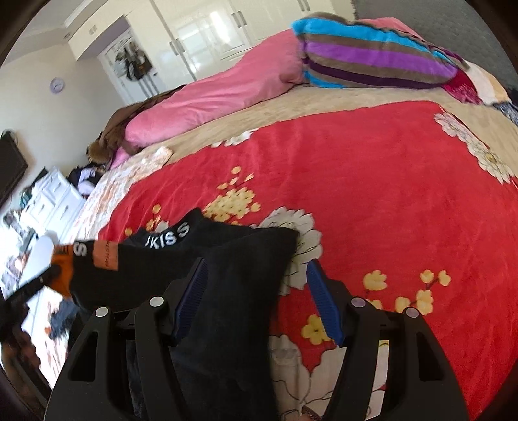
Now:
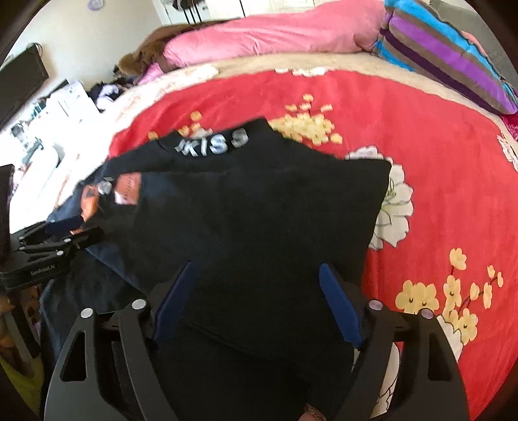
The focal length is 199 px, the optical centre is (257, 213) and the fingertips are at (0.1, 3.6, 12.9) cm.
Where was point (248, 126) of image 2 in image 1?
[189, 217]
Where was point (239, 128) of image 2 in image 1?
[184, 220]
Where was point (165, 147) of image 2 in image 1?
[138, 243]
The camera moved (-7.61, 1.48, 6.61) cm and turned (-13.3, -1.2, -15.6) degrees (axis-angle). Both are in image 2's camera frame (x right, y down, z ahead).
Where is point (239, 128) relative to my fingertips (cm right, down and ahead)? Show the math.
In image 1: (184, 220)
Lens distortion: too large to triangulate
Depth by eye ≈ 20.6 cm
Right of the camera ≈ -1.9 cm
Down from the camera ≈ -9.4 cm
Offset = (right, down, depth) - fingertips = (-1.9, -9.4, 20.6) - (0.1, 3.6, 12.9) = (-2.0, -13.0, 7.7) cm
Would the fingertips close on that exact spot? no
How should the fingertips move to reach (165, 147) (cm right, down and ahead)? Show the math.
In image 1: (138, 243)
Lens distortion: too large to triangulate
Depth by eye ≈ 23.4 cm
Right of the camera ≈ -12.1 cm
Down from the camera ≈ -8.7 cm
Offset = (right, down, depth) - fingertips = (-12.1, -8.7, 23.4) - (0.1, 3.6, 12.9) = (-12.2, -12.3, 10.5) cm
Would the fingertips close on that exact spot? no
